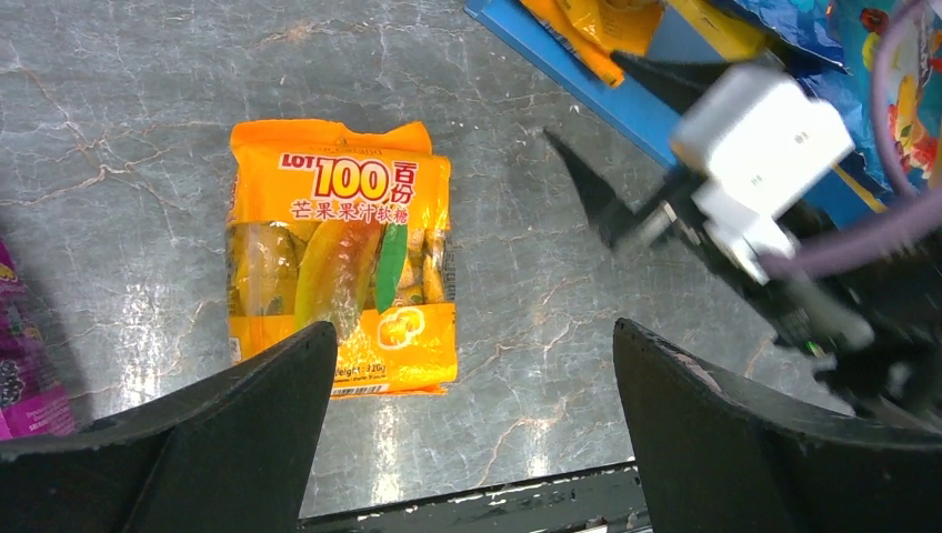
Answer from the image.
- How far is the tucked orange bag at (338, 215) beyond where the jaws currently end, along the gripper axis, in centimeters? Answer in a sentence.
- Moving straight along its axis, the tool tip reaches the level of the tucked orange bag at (338, 215) after 11.2 cm.
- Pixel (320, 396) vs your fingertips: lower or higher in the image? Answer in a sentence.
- Pixel (320, 396) is lower in the image.
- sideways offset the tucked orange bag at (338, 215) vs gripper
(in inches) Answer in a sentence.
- The lateral move that lines the hand up with the tucked orange bag at (338, 215) is 3.0 in to the left.
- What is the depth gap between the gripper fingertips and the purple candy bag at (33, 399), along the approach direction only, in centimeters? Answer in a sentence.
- In the gripper's forward direction, the gap from the tips to the purple candy bag at (33, 399) measures 1.4 cm.
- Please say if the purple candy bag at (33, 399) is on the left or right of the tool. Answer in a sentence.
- Horizontally, the purple candy bag at (33, 399) is offset from the gripper to the left.
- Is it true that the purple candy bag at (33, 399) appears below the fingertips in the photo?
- Yes.
